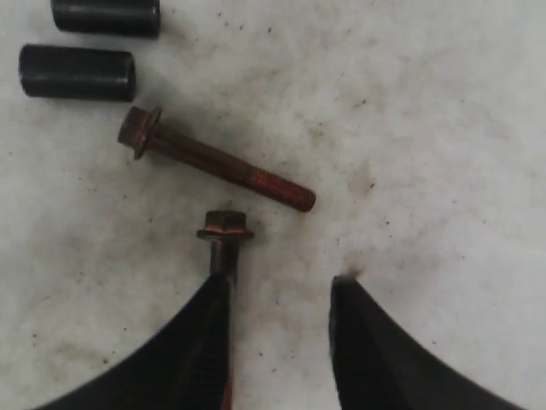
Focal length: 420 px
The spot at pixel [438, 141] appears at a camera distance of 18 cm.
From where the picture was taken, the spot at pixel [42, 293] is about 15 cm away.
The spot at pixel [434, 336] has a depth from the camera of 18 cm.
